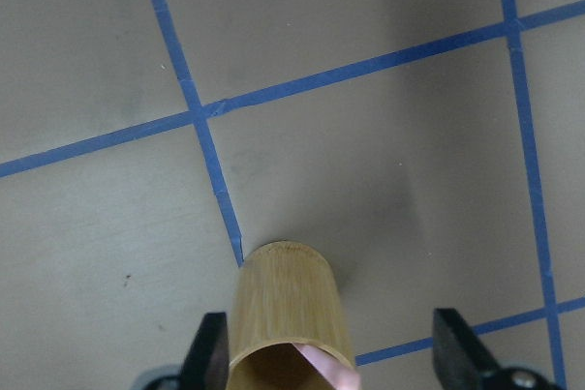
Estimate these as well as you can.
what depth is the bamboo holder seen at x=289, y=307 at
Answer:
Roughly 26.5 centimeters from the viewpoint.
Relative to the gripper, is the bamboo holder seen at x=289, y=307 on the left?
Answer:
Yep.
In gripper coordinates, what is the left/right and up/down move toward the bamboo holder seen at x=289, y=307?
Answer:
It's 1.6 centimeters left and 3.4 centimeters down.
